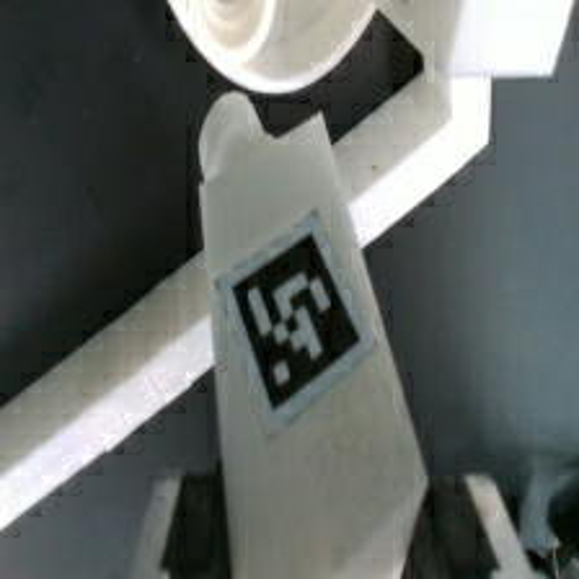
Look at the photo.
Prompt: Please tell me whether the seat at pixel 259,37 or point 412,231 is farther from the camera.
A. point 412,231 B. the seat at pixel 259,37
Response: A

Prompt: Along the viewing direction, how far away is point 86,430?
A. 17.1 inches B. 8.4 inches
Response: B

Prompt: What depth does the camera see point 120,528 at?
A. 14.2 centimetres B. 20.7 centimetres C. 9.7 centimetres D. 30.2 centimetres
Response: D

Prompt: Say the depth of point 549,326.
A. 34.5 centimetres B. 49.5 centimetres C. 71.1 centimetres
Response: A

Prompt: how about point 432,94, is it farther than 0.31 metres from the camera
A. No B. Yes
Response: A

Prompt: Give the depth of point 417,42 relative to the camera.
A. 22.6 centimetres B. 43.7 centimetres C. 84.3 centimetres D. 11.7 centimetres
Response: D

